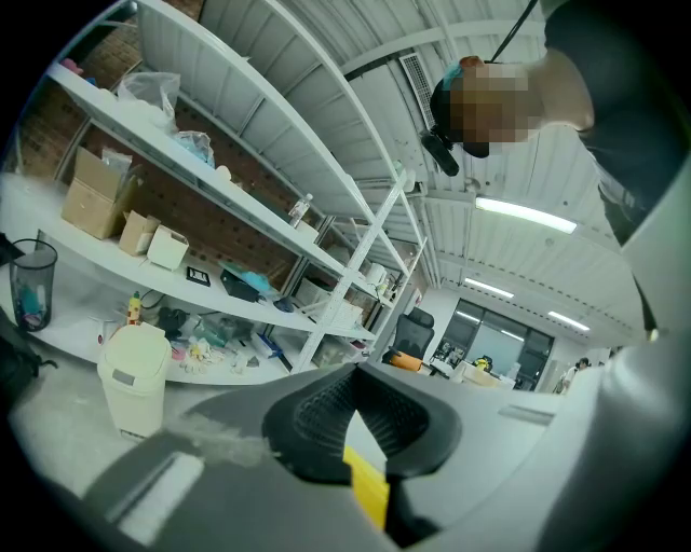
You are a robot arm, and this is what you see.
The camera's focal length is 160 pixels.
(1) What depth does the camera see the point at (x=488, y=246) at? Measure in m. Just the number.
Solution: 2.461
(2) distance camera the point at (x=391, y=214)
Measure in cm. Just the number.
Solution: 161.4
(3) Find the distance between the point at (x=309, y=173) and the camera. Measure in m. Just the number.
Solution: 0.897
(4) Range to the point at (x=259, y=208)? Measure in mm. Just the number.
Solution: 560
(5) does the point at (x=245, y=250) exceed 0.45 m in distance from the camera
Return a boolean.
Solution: True
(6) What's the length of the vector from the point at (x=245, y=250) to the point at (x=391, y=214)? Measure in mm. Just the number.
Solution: 1408
